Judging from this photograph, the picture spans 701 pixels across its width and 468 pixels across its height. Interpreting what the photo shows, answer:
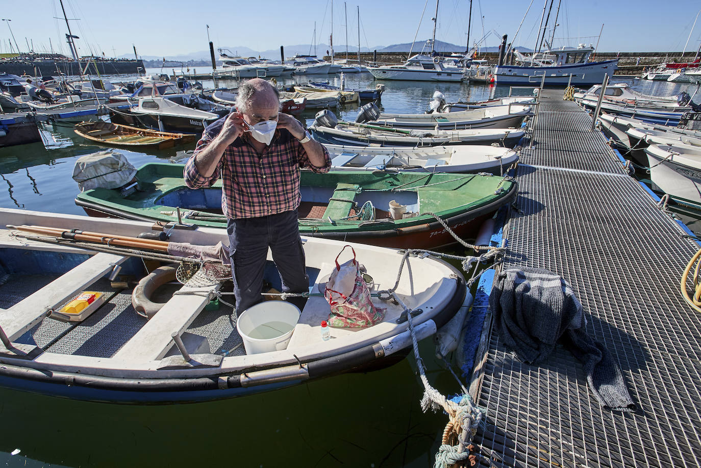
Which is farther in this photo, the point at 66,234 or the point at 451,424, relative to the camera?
the point at 66,234

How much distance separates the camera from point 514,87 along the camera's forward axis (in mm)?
34406

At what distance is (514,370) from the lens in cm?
292

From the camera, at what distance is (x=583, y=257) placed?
4508 mm

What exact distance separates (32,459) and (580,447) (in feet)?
15.1

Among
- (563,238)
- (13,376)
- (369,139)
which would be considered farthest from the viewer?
(369,139)

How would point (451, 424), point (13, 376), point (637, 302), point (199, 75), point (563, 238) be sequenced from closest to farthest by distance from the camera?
1. point (451, 424)
2. point (13, 376)
3. point (637, 302)
4. point (563, 238)
5. point (199, 75)

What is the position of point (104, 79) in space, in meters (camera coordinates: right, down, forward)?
(-26.41, -16.50, 35.91)

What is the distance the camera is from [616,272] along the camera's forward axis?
4195 millimetres

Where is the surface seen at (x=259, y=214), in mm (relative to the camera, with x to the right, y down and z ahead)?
(-768, -161, 2822)

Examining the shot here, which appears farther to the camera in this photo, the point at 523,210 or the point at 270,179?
the point at 523,210

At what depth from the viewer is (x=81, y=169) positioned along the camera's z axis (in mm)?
5746

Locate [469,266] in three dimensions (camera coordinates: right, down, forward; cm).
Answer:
(137, 37, 386)

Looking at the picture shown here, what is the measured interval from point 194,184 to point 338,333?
172cm

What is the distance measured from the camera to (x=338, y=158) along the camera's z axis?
8211 mm

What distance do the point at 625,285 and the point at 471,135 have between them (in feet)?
24.2

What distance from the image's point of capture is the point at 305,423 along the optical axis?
11.0ft

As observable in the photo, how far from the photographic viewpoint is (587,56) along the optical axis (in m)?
34.1

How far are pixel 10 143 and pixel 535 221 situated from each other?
2183 cm

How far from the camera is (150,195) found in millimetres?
6164

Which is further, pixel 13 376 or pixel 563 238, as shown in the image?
pixel 563 238

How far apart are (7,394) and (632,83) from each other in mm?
56807

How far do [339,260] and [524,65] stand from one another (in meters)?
45.3
